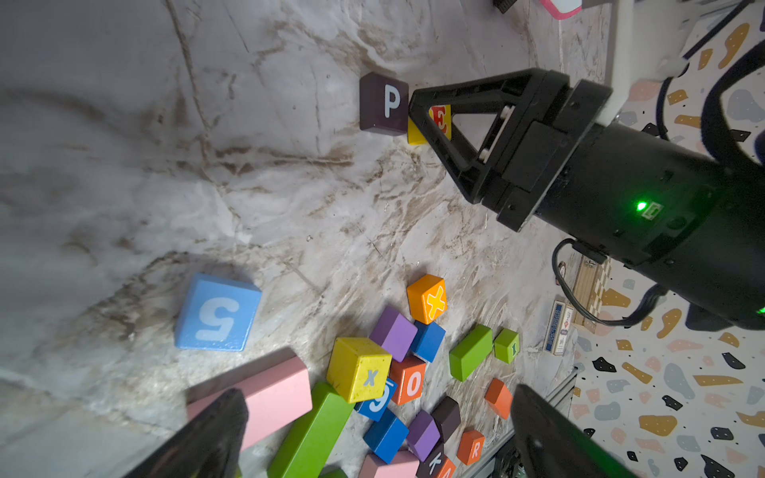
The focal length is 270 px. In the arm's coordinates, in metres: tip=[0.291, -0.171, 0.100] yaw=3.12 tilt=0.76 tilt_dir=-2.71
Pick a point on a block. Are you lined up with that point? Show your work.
Block: at (216, 317)
Where the gripper would land if it went straight down: (281, 315)
Offset right in the image ≈ -0.035 m
Offset up in the image ≈ 0.013 m
Image right, in the arm's axes = (cos(yaw), sin(yaw)) = (cos(3.12), sin(3.12)) = (-1.000, 0.022)
Image up, in the arm's axes = (-sin(yaw), cos(yaw)) = (-0.022, -1.000)
Move = offset right × image right + offset up × image up = -0.035 × (-1.000, 0.022) + 0.013 × (-0.022, -1.000) = (0.035, -0.014) m
New position = tip + move = (0.291, -0.171) + (0.035, -0.014) = (0.326, -0.185) m
Distance to move = √(0.035² + (-0.014)²) = 0.038 m
Lined up (within 0.02 m)? 0.038 ≥ 0.02, so no
